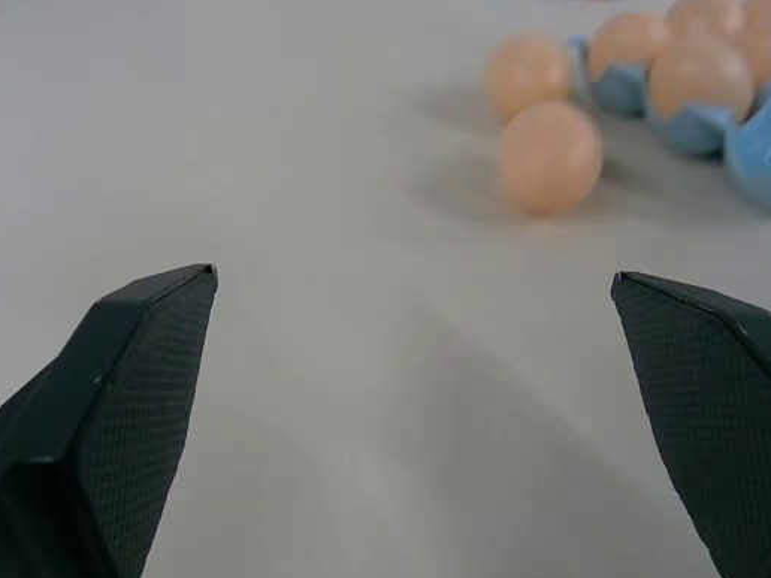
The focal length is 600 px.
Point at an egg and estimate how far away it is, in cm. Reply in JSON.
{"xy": [550, 151], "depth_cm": 21.3}
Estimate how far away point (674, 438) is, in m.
0.083
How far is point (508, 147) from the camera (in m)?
0.220
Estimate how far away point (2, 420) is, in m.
0.061
